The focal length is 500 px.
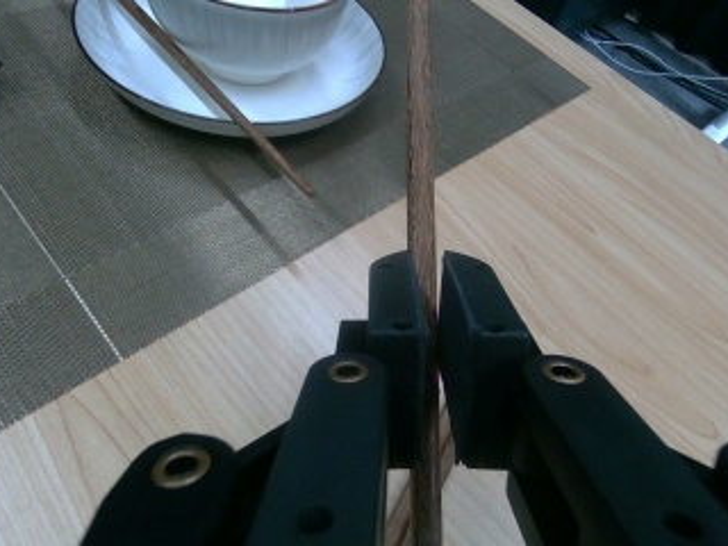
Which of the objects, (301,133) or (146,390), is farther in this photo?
(301,133)

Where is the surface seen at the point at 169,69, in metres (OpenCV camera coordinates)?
(-0.118, -0.124, 0.303)

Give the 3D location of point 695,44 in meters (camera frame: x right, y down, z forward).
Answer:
(1.176, -0.812, 1.711)

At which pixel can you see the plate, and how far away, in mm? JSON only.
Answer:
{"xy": [344, 78], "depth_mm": 327}

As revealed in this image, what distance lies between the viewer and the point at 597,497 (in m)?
0.05

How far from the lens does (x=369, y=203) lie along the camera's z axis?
0.28 meters

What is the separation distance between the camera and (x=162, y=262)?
0.24m

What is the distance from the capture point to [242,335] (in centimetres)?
22.5

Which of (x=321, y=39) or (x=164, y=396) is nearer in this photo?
(x=164, y=396)

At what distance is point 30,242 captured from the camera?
230mm

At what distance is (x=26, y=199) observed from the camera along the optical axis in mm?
242

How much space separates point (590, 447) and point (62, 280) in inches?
9.10

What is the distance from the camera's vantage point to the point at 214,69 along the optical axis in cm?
28.7

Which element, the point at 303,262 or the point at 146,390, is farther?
the point at 303,262

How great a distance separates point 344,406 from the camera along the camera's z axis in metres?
0.07

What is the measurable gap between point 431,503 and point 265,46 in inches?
9.53

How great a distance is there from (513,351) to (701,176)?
0.38m

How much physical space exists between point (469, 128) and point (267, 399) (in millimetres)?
232
